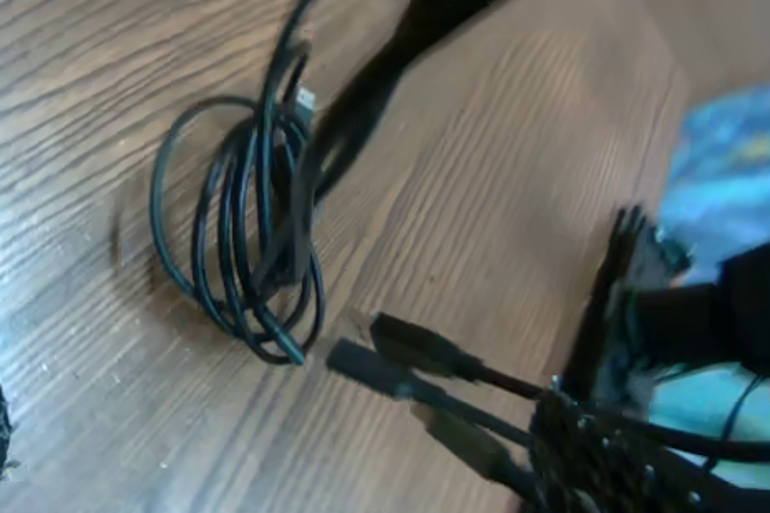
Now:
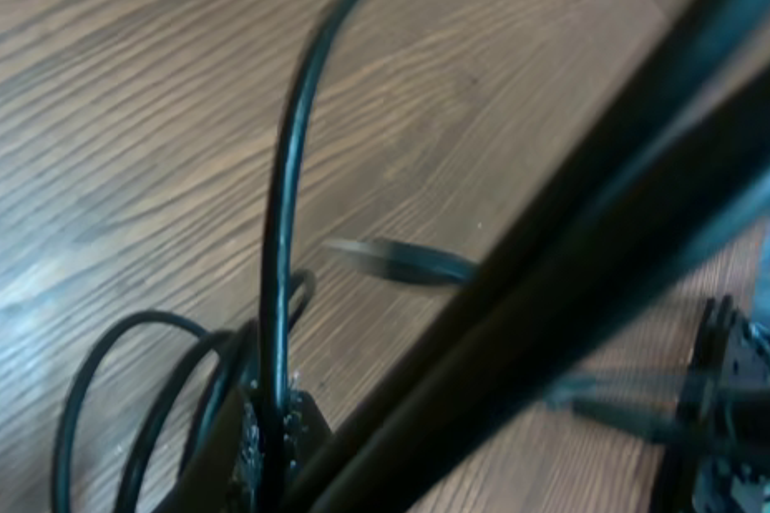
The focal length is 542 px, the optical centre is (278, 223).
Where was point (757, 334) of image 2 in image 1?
[660, 240]
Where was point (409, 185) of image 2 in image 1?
[327, 86]
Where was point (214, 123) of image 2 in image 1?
[100, 8]
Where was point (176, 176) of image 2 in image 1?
[53, 67]
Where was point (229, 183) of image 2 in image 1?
[119, 77]
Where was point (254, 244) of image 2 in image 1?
[153, 143]
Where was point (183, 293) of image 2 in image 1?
[65, 197]
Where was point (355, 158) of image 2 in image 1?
[268, 55]
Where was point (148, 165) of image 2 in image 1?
[17, 52]
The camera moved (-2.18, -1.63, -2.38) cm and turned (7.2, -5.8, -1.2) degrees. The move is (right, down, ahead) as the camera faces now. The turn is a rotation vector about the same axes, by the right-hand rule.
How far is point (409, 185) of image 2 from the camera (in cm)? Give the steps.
In image 1: (327, 86)
Lens distortion: small
With the camera's turn undone = (327, 86) rotated by (-7.2, 5.8, 1.2) degrees = (383, 157)
Disparity in y = 157 - 185 = -28 px
Pixels from centre = 157 - 223 = -66 px
Depth = (focal length × move down - pixels from centre × move ahead) / disparity = (542 × (-1.63) - (-66) × (-2.38)) / (-28) = (-883.46 - 157.08) / (-28) = -1040.54 / (-28) = 37.2 cm
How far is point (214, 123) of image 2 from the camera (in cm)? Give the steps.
In image 1: (100, 8)
Lens distortion: small
With the camera's turn undone = (100, 8) rotated by (-7.2, 5.8, 1.2) degrees = (168, 85)
Disparity in x = 168 - 214 = -46 px
Pixels from centre = 168 - 278 = -110 px
Depth = (focal length × move right - pixels from centre × move ahead) / disparity = (542 × (-2.18) - (-110) × (-2.38)) / (-46) = (-1181.56 - 261.8) / (-46) = -1443.36 / (-46) = 31.4 cm
